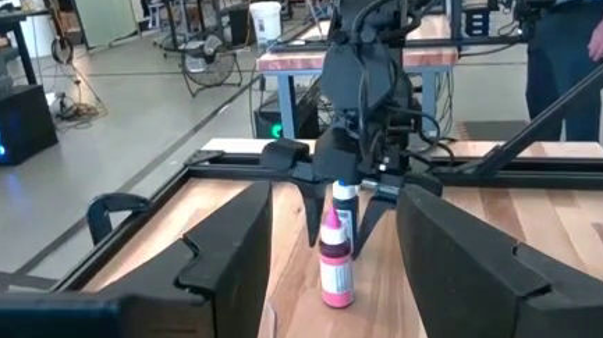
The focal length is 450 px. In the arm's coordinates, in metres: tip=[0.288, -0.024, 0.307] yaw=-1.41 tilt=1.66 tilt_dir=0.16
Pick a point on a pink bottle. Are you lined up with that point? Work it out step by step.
Pink bottle: at (334, 246)
Where the gripper would land if it went straight down: below the picture
Offset right in the picture: about 0.011 m
Offset up in the picture: about 0.332 m
Picture right, in the arm's axes = (cos(yaw), sin(yaw)) = (cos(-1.41), sin(-1.41)) = (0.160, -0.987)
Picture up, in the arm's axes = (-sin(yaw), cos(yaw)) = (0.987, 0.160)
Move = offset right * picture right + offset up * picture up = 0.011 * (0.160, -0.987) + 0.332 * (0.987, 0.160) = (0.329, 0.042) m
New position = tip + move = (0.288, -0.024) + (0.329, 0.042) = (0.617, 0.018) m
Distance to move = sqrt(0.329^2 + 0.042^2) = 0.332 m
Lined up (within 0.02 m)? 0.332 >= 0.02, so no
